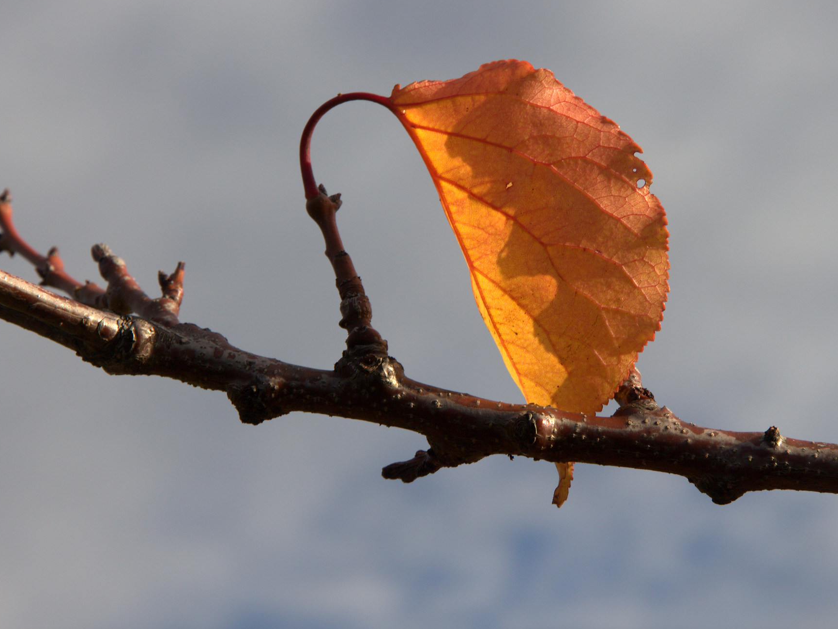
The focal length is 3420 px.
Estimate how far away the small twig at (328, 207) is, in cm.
52.0
